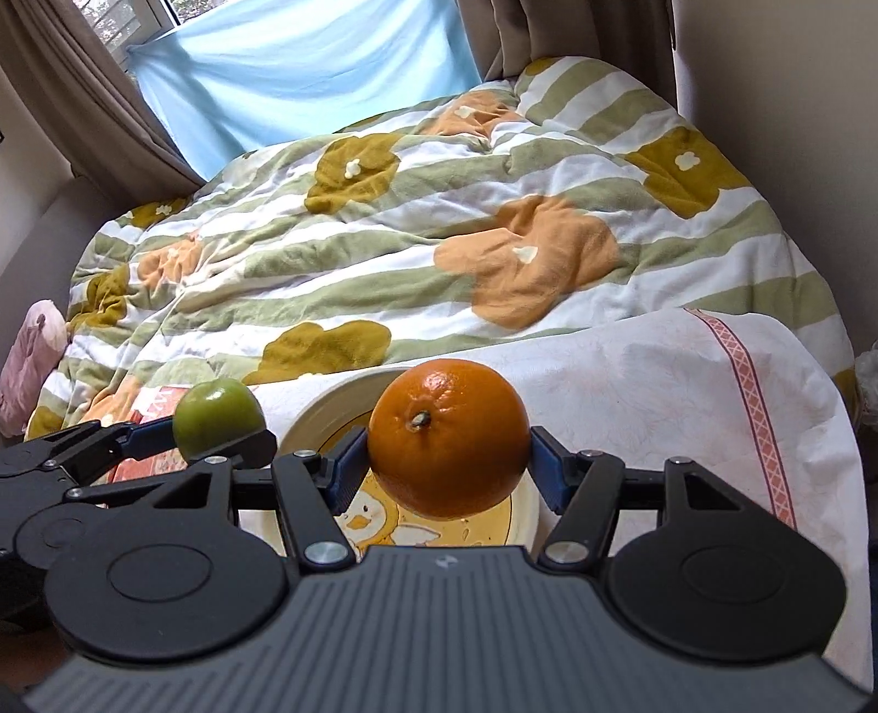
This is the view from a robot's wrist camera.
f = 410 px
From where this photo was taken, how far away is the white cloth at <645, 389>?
That's 271 mm.
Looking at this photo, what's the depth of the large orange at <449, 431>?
It's about 117 mm away.
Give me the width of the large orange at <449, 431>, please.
51 mm
